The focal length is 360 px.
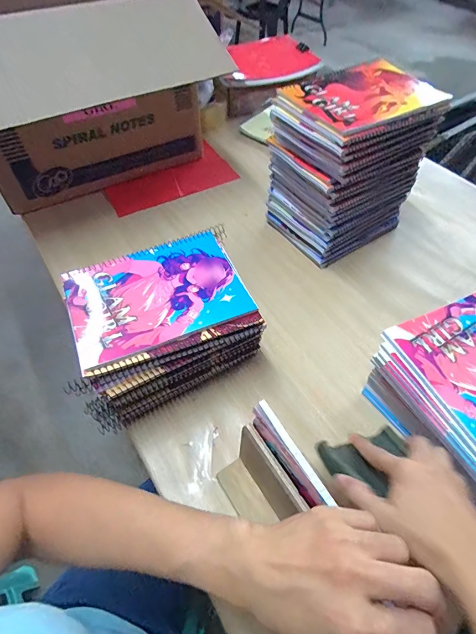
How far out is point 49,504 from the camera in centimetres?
28.8

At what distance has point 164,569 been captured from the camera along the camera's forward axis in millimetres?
258

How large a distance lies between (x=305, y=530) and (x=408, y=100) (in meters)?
0.548

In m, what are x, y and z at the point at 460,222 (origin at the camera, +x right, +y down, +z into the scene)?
(0.450, -0.192, 0.720)

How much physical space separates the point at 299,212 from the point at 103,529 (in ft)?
1.735

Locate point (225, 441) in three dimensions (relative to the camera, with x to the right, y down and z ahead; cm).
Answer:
(-1.5, 15.4, 44.1)

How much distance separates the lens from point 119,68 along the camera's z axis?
29.72 inches

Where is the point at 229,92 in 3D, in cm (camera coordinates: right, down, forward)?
(-2.3, -59.6, 94.1)

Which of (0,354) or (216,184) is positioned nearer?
(216,184)

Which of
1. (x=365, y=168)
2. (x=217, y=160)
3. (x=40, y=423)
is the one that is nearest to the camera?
(x=365, y=168)

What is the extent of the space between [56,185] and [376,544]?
76.8 centimetres

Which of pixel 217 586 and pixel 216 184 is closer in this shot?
pixel 217 586

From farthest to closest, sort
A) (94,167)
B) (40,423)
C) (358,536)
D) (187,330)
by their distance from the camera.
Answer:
(40,423) → (94,167) → (187,330) → (358,536)

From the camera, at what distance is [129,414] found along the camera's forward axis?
0.443m

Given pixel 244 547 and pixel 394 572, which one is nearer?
pixel 394 572

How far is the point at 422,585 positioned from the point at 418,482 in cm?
10.9

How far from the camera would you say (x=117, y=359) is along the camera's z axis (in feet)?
1.199

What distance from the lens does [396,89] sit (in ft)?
1.700

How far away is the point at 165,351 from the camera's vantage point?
1.255 feet

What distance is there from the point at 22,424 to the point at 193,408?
1352mm

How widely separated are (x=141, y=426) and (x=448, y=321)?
15.70 inches

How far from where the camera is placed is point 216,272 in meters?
0.447

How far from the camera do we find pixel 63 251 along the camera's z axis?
2.656ft
